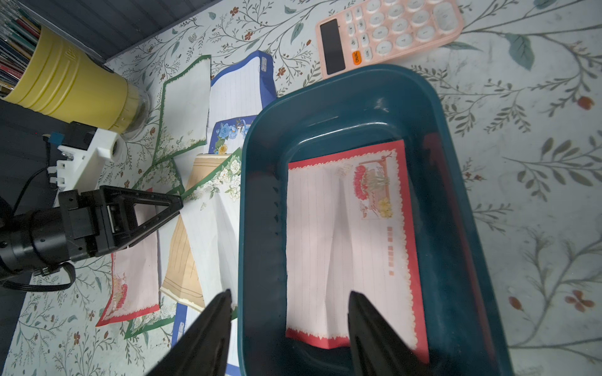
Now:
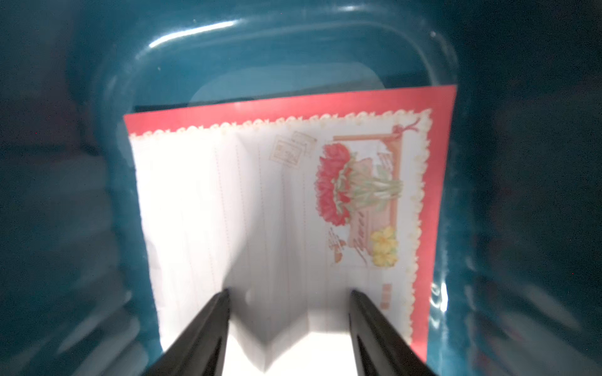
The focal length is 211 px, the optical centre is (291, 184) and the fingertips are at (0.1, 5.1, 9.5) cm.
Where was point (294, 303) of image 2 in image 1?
[345, 238]
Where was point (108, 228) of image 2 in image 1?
[275, 201]
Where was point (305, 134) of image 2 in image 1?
[348, 164]
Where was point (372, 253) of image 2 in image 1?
[379, 210]
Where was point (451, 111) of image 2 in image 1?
[404, 148]
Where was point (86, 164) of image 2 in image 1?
[273, 178]
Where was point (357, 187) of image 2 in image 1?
[369, 181]
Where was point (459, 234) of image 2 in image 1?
[422, 201]
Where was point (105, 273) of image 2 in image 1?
[272, 216]
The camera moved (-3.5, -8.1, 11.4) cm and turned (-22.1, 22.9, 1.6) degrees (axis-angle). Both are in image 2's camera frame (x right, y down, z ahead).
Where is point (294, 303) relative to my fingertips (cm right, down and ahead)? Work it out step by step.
Same point in image 1: (345, 238)
Lens distortion: small
Without the rotation = (345, 238) rotated by (22.1, -22.9, -1.6) degrees = (258, 154)
Parallax in y = 154 - 303 = -149 px
Pixels from centre = 154 - 184 = -30 px
Depth = (focal length × move down - pixels from centre × move ahead) / parallax = (211 × (-8.1) - (-30) × 11.4) / (-149) = (-1709.1 - (-342)) / (-149) = -1367.1 / (-149) = 9.2 cm
Right of the camera ≈ 0.1 cm
Down from the camera ≈ 4.8 cm
From the fingertips = (right, down, depth) - fingertips = (0.1, 4.8, 9.2) - (0.1, 5.1, 9.5) = (0.0, -0.3, -0.3) cm
Would closing now pinch that exact spot? yes
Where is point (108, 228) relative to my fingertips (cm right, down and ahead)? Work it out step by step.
Same point in image 1: (275, 201)
Lens distortion: small
Without the rotation = (275, 201) rotated by (22.1, -22.9, -1.6) degrees = (177, 115)
Parallax in y = 115 - 228 = -113 px
Pixels from centre = 115 - 184 = -69 px
Depth = (focal length × move down - pixels from centre × move ahead) / parallax = (211 × (-8.1) - (-69) × 11.4) / (-113) = (-1709.1 - (-786.6)) / (-113) = -922.5 / (-113) = 8.2 cm
Right of the camera = (x - centre x) × depth / focal length = (108 - 291) × 8.2 / 211 = -7.1 cm
Down from the camera = (y - centre y) × depth / focal length = (228 - 184) × 8.2 / 211 = 1.7 cm
From the fingertips = (right, down, depth) - fingertips = (-7.1, 1.7, 8.2) - (0.1, 5.1, 9.5) = (-7.2, -3.4, -1.3) cm
Would closing now pinch that exact spot? no
